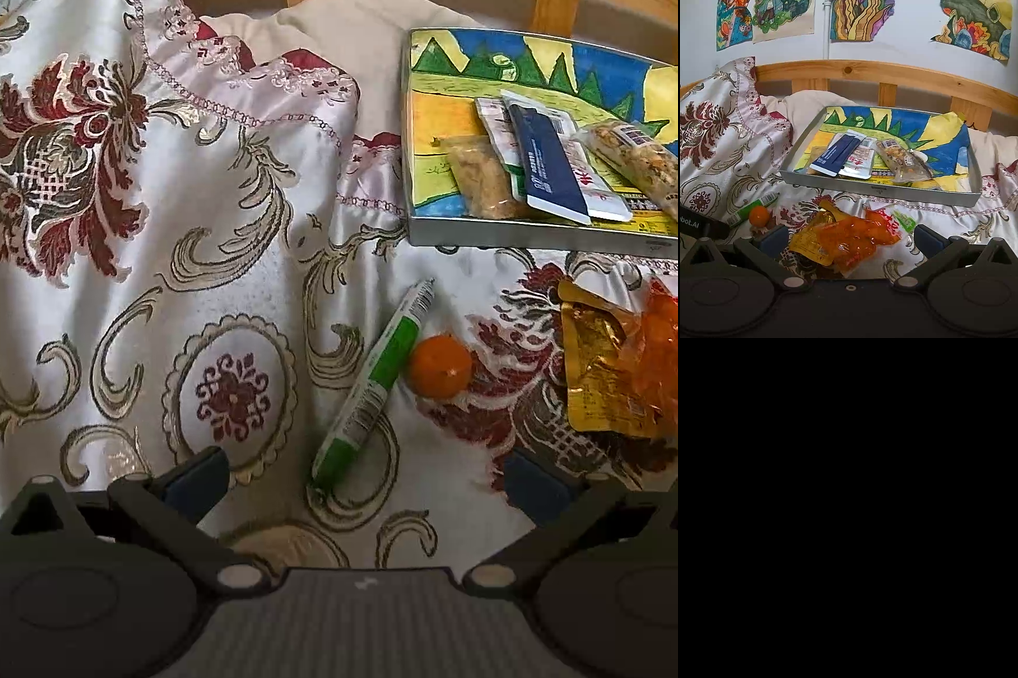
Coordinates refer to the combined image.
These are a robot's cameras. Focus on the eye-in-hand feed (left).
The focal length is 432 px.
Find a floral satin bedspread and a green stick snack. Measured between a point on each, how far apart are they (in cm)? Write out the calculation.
Floral satin bedspread: pixel (132, 292), depth ≈ 22.3 cm
Green stick snack: pixel (376, 386), depth ≈ 22.0 cm
Difference across the image ≈ 15.0 cm
Depth difference = 22.3 - 22.0 = 0.3 cm
Straight-line distance = √(difference across the image² + depth difference²) = √(15.0² + 0.3²) = 15.0 cm
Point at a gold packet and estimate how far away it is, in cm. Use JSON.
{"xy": [597, 373], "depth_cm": 22.1}
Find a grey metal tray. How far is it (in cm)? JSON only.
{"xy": [586, 240], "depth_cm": 26.9}
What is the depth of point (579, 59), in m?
0.34
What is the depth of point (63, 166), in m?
0.19
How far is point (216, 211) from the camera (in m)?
0.23
